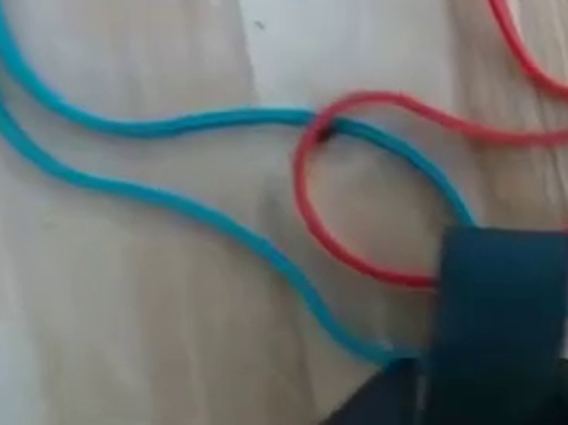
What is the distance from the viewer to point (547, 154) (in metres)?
0.108

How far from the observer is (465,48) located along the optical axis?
110mm

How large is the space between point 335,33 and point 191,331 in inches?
2.07

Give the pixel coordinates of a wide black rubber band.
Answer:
[495, 359]

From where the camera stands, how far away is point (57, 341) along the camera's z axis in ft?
0.396

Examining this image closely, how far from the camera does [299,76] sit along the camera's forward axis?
0.115 meters

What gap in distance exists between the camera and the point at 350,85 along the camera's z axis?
11.3 cm

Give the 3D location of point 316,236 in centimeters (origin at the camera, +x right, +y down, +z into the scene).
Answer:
(0.5, 0.4, 11.2)

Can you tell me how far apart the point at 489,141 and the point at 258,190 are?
0.123ft

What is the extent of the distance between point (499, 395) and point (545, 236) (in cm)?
2.2

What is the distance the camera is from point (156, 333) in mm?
118

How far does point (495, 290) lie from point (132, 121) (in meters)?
0.064

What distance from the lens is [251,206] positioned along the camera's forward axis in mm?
115

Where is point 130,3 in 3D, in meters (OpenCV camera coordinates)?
(-0.023, -0.032, 0.119)

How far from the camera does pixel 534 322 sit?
87 mm
